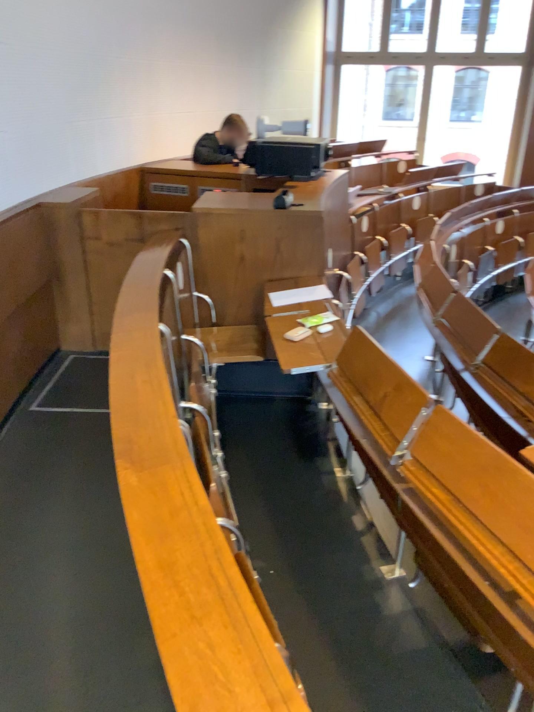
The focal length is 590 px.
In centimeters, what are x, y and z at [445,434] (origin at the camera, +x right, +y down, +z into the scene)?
(47, 23, 155)

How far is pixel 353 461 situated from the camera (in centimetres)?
291

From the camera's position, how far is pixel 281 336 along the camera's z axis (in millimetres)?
2502

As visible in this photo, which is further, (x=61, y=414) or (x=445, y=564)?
(x=61, y=414)

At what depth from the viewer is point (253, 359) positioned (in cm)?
326

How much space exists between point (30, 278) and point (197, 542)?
2.35 metres

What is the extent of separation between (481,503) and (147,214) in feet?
8.20

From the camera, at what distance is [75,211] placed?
3.31 metres

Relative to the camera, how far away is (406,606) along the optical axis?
6.95 feet

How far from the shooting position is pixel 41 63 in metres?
3.19

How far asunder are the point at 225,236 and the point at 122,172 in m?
1.60

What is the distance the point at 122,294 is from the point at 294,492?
1.24 metres

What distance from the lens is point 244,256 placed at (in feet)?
10.8

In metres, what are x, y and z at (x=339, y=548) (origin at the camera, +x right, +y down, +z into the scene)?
(0.30, 0.81, 2.39)

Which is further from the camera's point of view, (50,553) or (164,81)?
(164,81)

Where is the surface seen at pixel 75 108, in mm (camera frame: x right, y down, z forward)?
(-1178, -1480, 3635)

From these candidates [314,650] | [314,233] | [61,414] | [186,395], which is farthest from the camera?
[314,233]

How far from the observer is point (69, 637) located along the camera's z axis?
1.72m

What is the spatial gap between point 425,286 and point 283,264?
3.07 feet

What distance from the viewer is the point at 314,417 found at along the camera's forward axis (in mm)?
3303

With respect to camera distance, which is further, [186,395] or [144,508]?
[186,395]

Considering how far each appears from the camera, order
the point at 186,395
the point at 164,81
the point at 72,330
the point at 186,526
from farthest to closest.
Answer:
the point at 164,81 → the point at 72,330 → the point at 186,395 → the point at 186,526

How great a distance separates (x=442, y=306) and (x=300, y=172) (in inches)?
58.1
